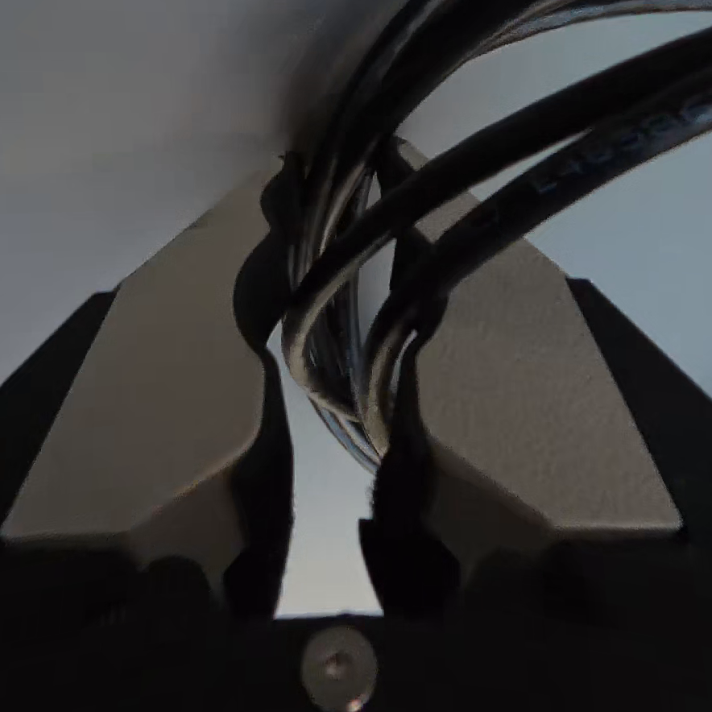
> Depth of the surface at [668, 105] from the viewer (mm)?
65 mm
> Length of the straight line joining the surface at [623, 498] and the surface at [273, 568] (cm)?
19 cm
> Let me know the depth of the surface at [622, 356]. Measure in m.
0.09 m
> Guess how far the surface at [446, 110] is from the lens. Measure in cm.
14 cm
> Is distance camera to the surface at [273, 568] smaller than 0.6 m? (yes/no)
Yes
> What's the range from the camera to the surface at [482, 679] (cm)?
6 cm
